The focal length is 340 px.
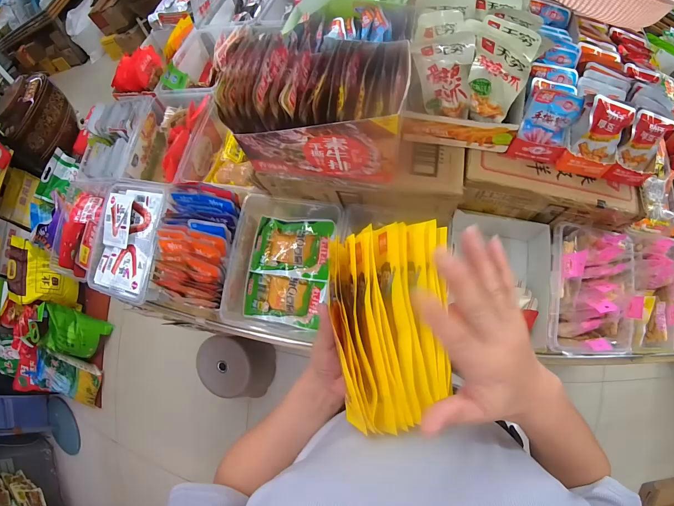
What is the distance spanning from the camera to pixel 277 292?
1.753 feet

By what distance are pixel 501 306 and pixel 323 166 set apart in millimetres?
255

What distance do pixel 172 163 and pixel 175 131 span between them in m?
0.062

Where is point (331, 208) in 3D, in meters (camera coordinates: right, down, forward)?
(-0.009, -0.065, 0.504)

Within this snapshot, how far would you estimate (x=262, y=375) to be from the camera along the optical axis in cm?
114.5

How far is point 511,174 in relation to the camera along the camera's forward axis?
1.275 ft

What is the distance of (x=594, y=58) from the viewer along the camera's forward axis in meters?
0.288

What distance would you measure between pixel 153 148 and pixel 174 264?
12.87 inches

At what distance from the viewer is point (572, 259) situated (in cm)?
39.5

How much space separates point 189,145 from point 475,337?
0.545 metres

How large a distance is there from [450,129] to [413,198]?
10.9 cm

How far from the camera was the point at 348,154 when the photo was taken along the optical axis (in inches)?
13.85

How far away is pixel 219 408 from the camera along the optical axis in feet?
3.809

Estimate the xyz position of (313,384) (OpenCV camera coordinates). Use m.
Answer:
(-0.031, 0.147, 0.366)

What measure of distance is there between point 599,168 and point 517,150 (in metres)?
0.120

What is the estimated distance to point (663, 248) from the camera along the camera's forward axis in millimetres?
385

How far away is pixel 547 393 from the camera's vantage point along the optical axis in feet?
0.767

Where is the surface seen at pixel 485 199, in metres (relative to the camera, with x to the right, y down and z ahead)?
(0.205, -0.075, 0.439)
